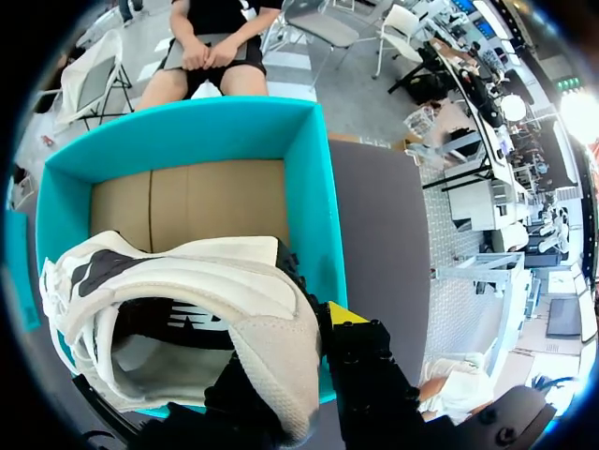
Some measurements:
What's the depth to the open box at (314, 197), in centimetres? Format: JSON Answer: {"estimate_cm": 19.0}
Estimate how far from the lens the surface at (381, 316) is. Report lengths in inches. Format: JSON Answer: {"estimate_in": 13.3}
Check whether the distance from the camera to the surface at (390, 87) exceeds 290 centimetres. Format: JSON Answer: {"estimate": false}
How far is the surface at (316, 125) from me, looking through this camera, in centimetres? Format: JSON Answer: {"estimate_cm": 16.5}
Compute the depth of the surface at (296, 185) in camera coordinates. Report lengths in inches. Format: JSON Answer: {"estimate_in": 9.3}
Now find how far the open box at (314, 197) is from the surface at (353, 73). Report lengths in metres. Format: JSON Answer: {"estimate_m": 1.882}
